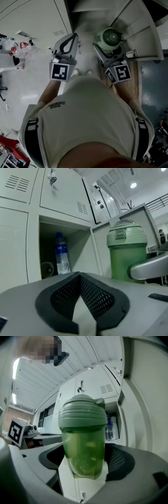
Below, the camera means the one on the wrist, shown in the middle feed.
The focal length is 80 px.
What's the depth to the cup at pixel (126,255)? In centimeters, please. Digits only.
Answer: 13.0
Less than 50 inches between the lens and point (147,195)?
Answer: No
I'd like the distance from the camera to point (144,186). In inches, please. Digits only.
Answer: 118.4
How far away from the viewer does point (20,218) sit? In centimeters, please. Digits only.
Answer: 14.2
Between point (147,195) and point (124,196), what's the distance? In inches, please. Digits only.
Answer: 64.6
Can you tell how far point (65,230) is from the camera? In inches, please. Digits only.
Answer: 15.6
